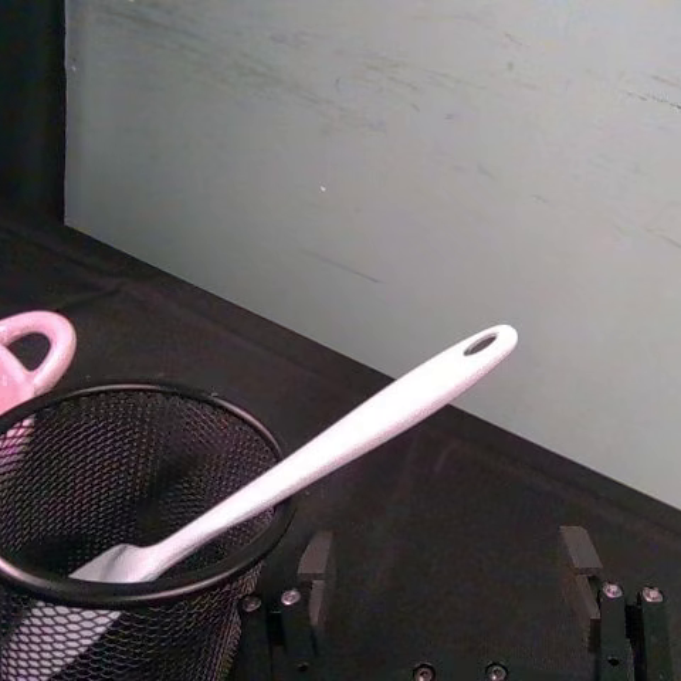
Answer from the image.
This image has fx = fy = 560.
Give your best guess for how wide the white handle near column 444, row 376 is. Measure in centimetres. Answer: I'd say 1.2 cm.
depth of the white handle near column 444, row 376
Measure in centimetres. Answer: Roughly 15.4 cm.
